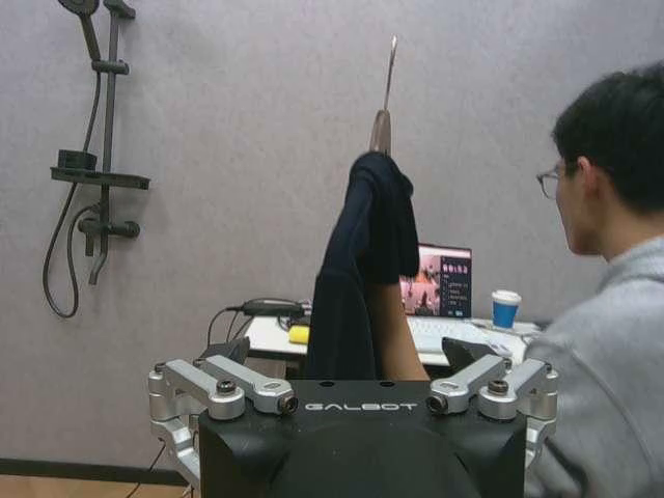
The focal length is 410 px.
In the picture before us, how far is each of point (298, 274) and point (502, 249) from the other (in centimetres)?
74.3

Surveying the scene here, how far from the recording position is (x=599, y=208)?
0.556 meters

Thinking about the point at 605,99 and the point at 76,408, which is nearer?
the point at 605,99

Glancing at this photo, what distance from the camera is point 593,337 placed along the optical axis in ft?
1.318

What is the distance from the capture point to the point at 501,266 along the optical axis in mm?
1470

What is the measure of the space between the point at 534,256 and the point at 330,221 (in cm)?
75.5

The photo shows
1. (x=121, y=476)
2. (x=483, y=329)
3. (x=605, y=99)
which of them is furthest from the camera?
(x=121, y=476)

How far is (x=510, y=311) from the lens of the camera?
1.287 m

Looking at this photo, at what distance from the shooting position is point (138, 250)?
4.700 feet

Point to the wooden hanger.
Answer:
(399, 336)

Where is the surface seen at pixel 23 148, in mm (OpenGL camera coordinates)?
(-1050, 356, -1391)

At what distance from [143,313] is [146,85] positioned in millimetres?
798

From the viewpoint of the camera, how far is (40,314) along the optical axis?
1.443 m

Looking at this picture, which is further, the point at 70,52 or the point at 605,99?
the point at 70,52

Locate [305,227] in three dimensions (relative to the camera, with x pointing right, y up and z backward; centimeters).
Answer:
(-7.6, 8.5, -144.2)

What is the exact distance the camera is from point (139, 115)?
1.391 meters

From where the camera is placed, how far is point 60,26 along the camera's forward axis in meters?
1.359

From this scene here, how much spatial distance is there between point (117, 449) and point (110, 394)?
0.703 feet
